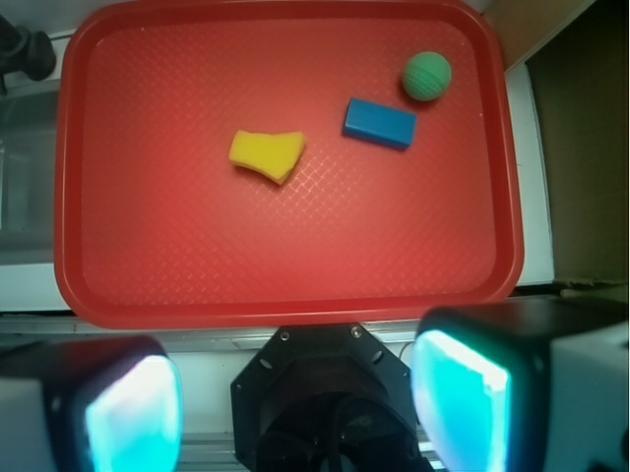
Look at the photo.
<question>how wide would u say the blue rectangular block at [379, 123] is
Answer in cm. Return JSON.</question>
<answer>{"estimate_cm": 3.3}</answer>
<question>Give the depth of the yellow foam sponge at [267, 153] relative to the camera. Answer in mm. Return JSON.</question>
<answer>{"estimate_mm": 270}</answer>
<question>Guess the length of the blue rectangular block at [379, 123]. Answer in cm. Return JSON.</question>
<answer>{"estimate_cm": 6.1}</answer>
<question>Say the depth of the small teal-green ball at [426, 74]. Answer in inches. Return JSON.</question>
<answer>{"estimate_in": 10.6}</answer>
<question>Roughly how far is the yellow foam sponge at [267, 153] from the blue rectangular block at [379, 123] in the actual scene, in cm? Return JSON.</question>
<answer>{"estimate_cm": 10.2}</answer>
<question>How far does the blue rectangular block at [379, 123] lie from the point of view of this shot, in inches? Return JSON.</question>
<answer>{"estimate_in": 11.1}</answer>
